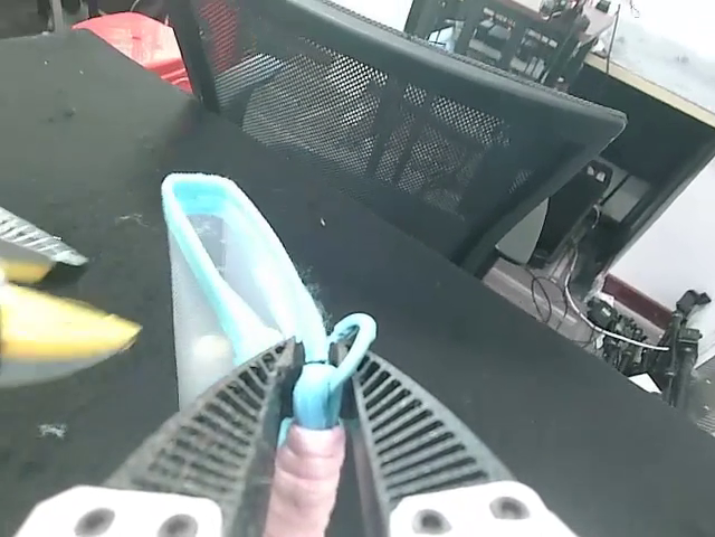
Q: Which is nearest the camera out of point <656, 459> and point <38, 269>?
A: point <38, 269>
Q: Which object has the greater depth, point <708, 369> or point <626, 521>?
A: point <708, 369>
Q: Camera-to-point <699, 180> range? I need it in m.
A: 1.352
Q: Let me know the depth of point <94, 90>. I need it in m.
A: 0.606
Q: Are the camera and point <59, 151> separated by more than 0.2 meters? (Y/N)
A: Y.
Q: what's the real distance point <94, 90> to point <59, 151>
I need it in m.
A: 0.128
